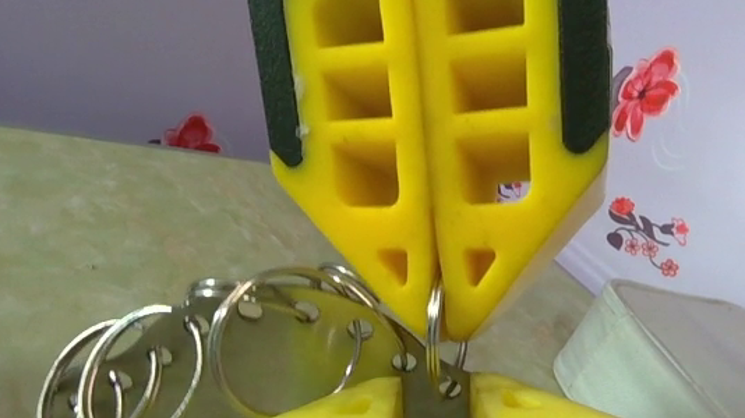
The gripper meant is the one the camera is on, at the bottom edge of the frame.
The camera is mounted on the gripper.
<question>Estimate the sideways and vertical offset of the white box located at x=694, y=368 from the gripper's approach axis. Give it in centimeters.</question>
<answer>right by 18.6, then down by 20.3</answer>
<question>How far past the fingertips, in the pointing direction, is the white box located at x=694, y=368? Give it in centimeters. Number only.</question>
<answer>22.3</answer>
